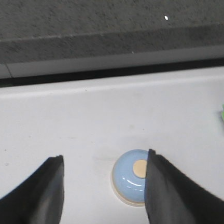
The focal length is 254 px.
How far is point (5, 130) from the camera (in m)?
0.337
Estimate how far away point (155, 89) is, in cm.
36.8
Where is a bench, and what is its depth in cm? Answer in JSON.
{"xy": [15, 124], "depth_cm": 34.1}
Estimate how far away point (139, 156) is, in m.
0.284
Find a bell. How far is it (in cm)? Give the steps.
Location: (130, 176)
Edges: (126, 203), (130, 150)
Size in the image = sqrt((130 - 126)**2 + (203 - 150)**2) = 53 px
Actual size ~ 5.8 cm
Depth = focal length * actual size / size in the image = 254 * 5.8 / 53 = 27.8 cm
